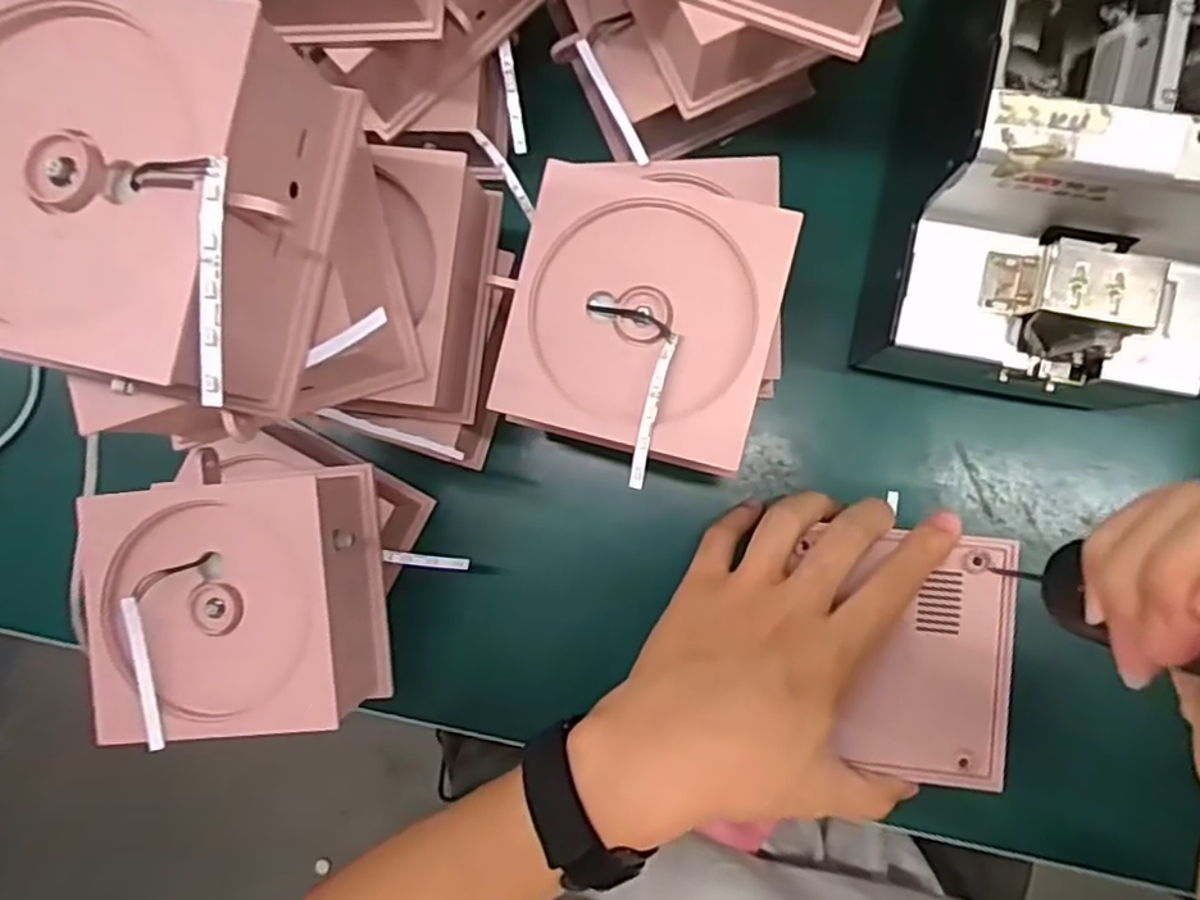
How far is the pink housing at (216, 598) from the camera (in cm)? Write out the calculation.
Opposite edges: (82, 598), (385, 598)
Real size ≈ 13.2 cm
Size in the image = 385 − 82 = 303 px
Focal length ≈ 790 px
Depth = focal length × real size / size in the image = 790 × 13.2 / 303 = 34.4 cm
